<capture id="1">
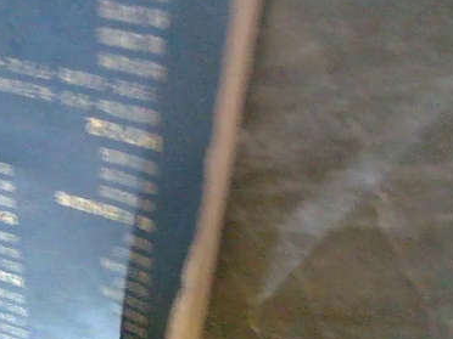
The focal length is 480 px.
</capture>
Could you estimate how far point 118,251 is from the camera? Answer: approx. 3.4 inches
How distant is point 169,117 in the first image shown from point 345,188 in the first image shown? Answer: approx. 1.1 inches
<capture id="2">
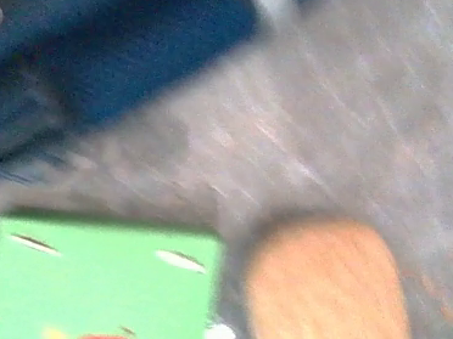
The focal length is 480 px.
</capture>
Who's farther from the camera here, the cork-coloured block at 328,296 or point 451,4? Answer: point 451,4
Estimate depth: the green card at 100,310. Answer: approx. 7.3 inches
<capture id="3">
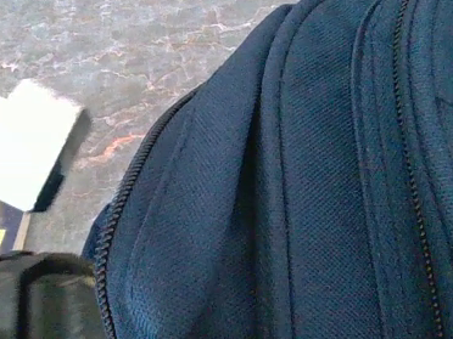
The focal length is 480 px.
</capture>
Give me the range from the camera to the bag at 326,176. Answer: approx. 4.6 inches
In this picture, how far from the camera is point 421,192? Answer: approx. 4.4 inches
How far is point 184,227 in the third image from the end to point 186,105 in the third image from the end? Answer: approx. 0.8 inches
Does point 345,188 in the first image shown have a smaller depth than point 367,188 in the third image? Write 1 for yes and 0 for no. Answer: 1
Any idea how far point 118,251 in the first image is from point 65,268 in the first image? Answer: approx. 0.6 inches
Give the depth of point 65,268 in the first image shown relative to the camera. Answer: approx. 3.7 inches
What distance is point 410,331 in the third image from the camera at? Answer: approx. 4.2 inches
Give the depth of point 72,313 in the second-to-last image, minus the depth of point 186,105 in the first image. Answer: 4.4 inches
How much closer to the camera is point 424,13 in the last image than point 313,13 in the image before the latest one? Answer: 3.3 inches
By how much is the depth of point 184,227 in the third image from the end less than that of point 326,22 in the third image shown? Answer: 2.2 inches
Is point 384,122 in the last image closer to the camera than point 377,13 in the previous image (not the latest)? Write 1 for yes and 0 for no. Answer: 1
